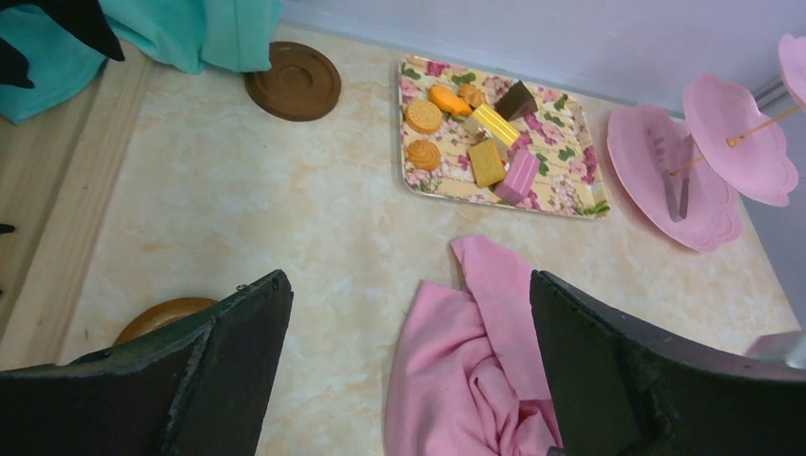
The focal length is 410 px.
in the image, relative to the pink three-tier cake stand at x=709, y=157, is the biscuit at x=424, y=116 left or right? left
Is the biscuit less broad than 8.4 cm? yes
